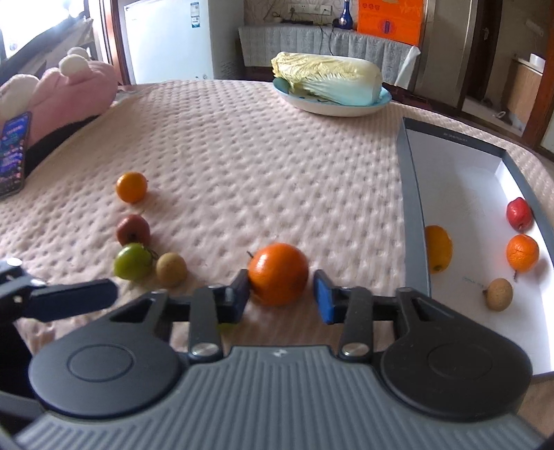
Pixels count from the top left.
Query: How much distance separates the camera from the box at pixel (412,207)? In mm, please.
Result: The camera is 190 millimeters from the box at pixel (412,207).
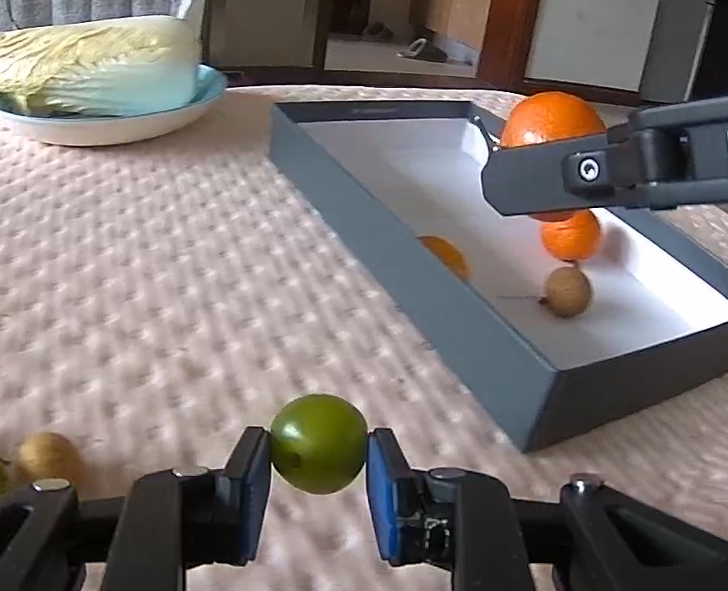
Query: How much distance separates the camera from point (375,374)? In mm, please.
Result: The camera is 264 millimeters from point (375,374).
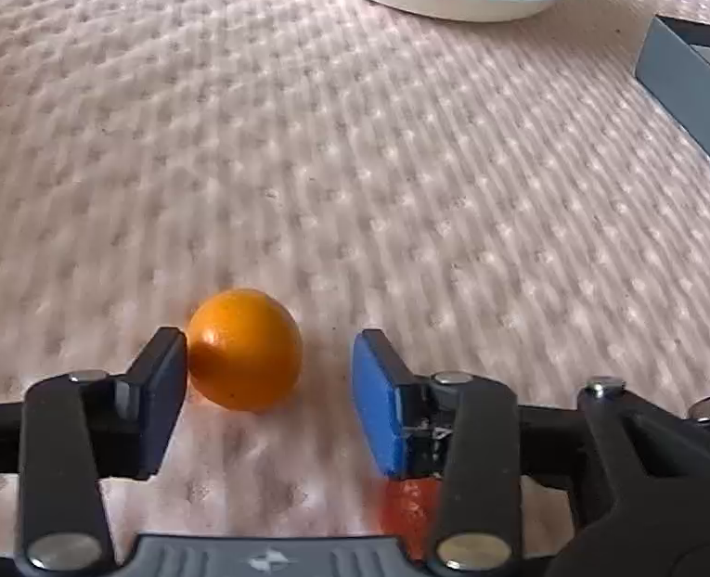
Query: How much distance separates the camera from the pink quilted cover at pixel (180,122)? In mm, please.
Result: The camera is 268 millimeters from the pink quilted cover at pixel (180,122).
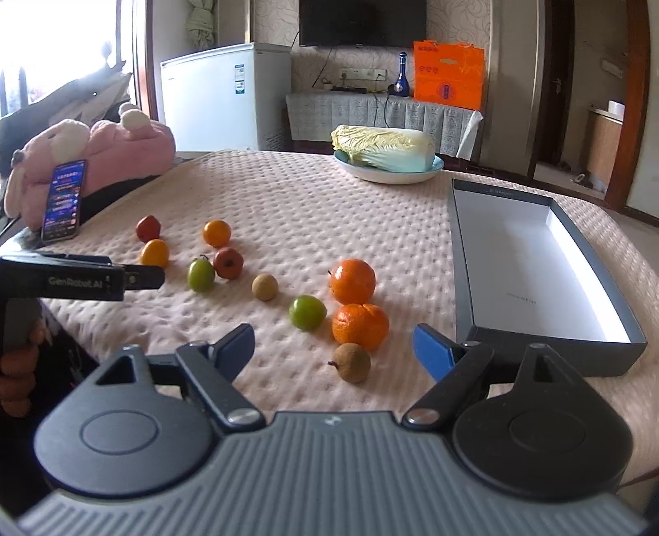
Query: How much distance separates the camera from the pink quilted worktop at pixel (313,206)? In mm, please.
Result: The camera is 423 millimeters from the pink quilted worktop at pixel (313,206).
